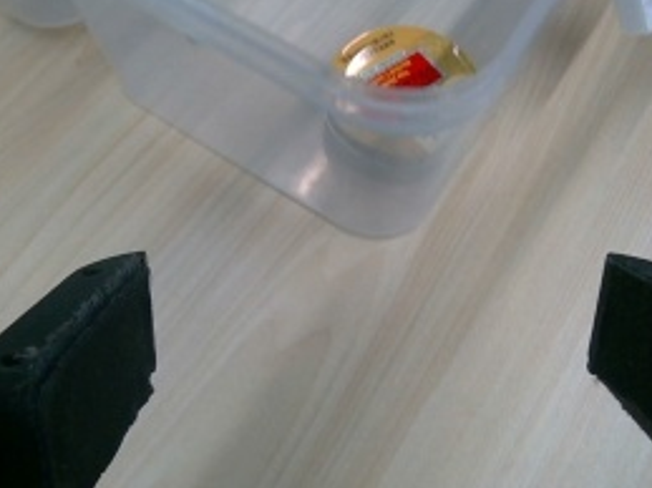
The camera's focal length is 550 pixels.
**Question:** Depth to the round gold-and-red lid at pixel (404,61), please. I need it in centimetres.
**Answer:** 24.8

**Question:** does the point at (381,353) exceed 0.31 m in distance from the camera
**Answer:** nope

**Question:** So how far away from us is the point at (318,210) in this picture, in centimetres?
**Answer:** 24.8

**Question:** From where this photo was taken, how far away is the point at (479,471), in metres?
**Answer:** 0.206

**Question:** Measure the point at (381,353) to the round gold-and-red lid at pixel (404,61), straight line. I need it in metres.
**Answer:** 0.130

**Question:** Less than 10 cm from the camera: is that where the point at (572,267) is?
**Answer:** nope

